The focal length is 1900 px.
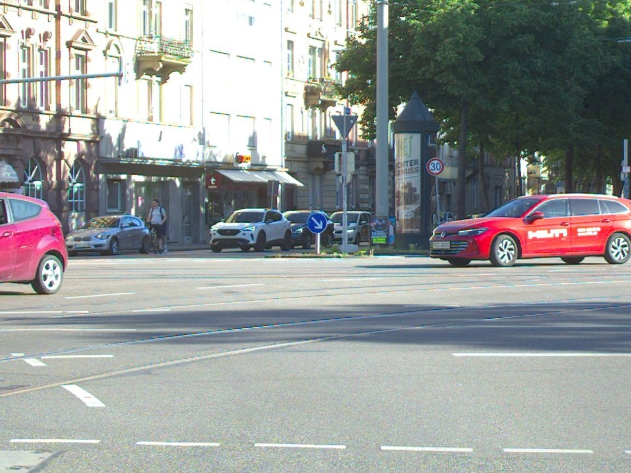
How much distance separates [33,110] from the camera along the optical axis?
7046 cm

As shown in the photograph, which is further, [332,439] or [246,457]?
[332,439]

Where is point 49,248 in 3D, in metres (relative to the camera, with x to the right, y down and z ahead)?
(-3.72, 0.16, 26.78)

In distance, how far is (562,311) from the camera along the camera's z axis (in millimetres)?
22621

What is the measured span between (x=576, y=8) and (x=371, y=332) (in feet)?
167

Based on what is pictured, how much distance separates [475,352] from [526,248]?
68.6 ft

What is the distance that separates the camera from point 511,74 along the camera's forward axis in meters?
69.0

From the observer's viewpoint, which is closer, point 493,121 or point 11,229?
point 11,229

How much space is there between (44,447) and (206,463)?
104 cm

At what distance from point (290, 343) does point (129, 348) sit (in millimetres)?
1516

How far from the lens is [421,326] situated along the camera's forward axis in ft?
66.2

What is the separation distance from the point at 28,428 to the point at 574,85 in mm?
58685

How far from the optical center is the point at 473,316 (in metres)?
22.0

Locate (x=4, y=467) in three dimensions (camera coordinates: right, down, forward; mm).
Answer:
(-1611, 1191, 9937)

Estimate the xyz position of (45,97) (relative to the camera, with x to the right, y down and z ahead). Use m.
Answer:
(-10.19, -5.20, 72.00)

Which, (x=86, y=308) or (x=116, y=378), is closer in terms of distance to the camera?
(x=116, y=378)

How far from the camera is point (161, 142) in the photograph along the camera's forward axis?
258 ft

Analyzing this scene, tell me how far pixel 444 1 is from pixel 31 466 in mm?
58478

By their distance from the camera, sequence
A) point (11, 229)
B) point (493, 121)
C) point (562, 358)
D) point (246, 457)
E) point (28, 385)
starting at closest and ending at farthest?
point (246, 457) → point (28, 385) → point (562, 358) → point (11, 229) → point (493, 121)

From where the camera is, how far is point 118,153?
76998 mm

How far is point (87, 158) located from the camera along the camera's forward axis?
244 feet

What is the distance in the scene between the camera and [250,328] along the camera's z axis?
65.4ft

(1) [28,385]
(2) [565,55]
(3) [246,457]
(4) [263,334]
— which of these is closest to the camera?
(3) [246,457]
